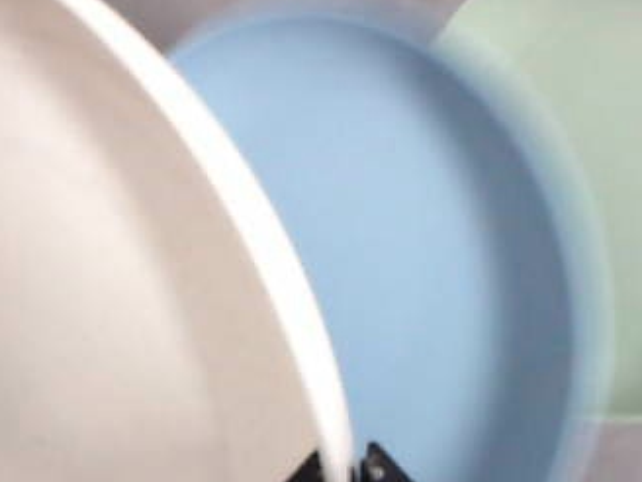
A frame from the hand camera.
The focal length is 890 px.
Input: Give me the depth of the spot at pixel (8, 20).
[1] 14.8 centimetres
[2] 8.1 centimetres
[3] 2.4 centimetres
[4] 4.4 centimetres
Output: 1
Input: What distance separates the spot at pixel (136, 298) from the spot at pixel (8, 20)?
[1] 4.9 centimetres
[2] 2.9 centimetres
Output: 1
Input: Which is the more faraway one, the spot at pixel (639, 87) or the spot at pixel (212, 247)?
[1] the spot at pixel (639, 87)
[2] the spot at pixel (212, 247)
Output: 1
